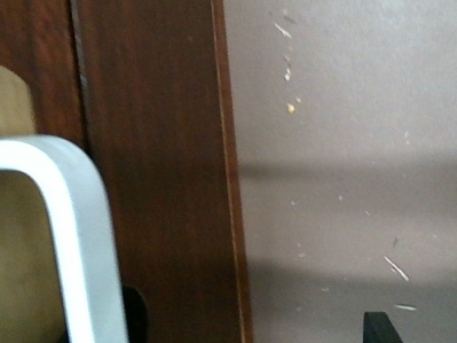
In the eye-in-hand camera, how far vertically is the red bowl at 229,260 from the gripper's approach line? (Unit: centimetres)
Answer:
I can't see the red bowl here.
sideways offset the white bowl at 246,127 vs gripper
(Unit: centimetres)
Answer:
There isn't a white bowl in this view.
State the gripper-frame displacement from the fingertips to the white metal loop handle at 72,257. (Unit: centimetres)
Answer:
3.3 cm left, 4.4 cm up and 5.7 cm back, gripper frame.
